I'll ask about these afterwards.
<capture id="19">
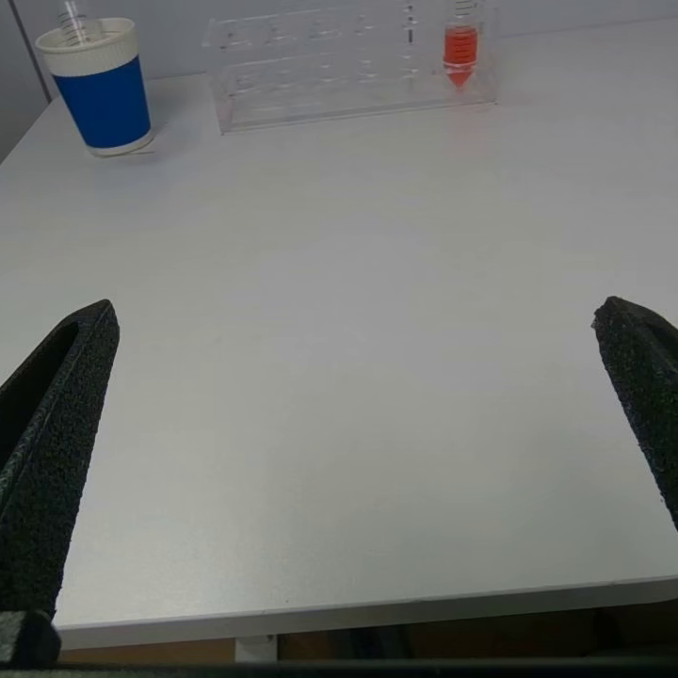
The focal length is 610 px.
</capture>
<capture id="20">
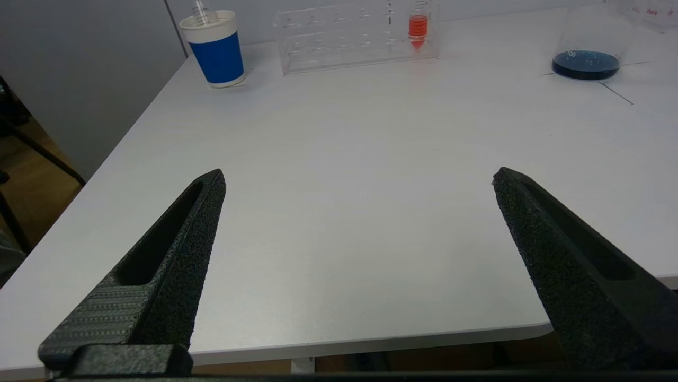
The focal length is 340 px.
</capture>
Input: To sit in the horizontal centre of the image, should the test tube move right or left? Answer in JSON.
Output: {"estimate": "right"}
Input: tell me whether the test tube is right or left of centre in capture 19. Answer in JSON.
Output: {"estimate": "right"}
